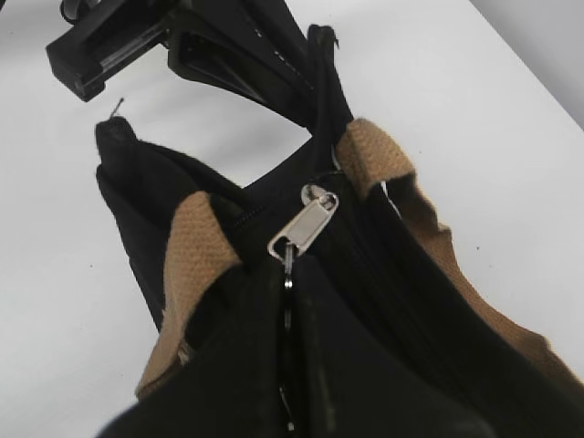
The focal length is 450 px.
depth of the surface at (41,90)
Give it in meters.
0.370 meters.
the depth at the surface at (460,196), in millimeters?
It's 359 millimeters away.
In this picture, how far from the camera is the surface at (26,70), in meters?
I'd say 0.376 meters.
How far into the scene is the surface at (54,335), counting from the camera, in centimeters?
Somewhere near 30.4 centimeters.
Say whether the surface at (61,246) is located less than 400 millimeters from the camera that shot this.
Yes
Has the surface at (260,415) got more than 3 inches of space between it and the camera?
No
